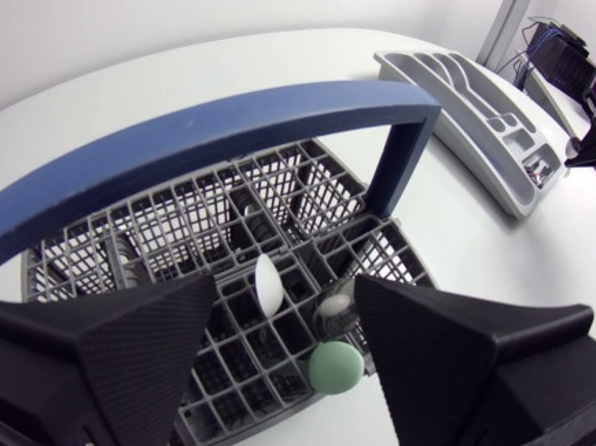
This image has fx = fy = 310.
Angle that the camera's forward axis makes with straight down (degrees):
34°
